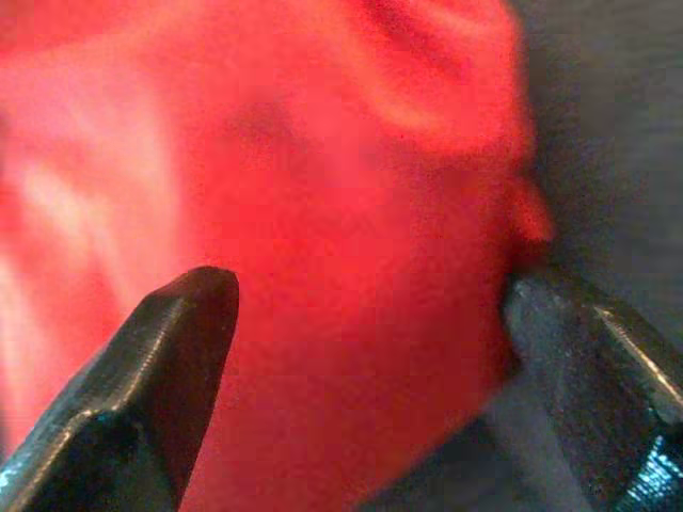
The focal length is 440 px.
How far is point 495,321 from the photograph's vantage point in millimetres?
97

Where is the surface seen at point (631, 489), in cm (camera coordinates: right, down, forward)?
(4.1, 3.3, 6.2)

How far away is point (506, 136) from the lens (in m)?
0.09

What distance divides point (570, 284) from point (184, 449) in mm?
75

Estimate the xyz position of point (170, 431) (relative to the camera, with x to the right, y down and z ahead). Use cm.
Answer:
(-2.7, 2.7, 6.8)

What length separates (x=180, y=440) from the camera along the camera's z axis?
0.07 metres

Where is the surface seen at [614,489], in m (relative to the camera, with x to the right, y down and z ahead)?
(0.040, 0.035, 0.065)

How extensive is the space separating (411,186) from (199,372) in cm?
5.6

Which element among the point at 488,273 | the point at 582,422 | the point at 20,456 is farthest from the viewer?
the point at 488,273

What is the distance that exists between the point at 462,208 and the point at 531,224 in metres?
0.02

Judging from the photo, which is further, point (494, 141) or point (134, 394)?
point (494, 141)

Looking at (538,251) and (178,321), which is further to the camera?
(538,251)

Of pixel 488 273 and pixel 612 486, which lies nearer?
pixel 612 486

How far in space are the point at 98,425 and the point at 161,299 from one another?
0.082 feet

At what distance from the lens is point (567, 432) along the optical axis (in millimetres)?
77

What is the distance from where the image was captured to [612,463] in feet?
0.21

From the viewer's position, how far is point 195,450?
0.08 metres

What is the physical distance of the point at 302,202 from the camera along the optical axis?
10.5cm

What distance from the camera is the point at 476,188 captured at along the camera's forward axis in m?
0.09

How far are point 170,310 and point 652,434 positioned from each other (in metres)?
0.07

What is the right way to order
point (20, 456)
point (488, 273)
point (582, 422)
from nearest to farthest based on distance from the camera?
point (20, 456) → point (582, 422) → point (488, 273)

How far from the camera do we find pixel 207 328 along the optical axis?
8.2 cm
